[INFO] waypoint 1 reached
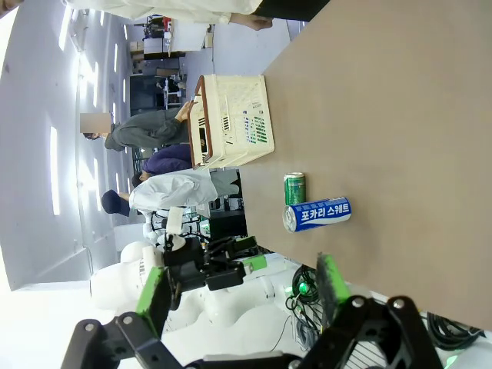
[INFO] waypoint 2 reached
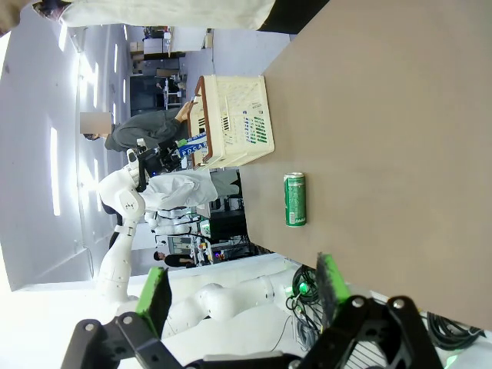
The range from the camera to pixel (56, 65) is 2803 mm.
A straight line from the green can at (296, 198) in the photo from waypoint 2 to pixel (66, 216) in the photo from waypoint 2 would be 3406 mm long.
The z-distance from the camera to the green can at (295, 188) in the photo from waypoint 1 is 669 mm.
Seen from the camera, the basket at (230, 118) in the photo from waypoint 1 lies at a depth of 792 mm.
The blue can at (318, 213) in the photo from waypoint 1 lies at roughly 504 mm from the camera.
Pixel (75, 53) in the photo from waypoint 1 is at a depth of 3422 mm.
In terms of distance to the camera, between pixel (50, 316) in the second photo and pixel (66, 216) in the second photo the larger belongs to pixel (66, 216) in the second photo.
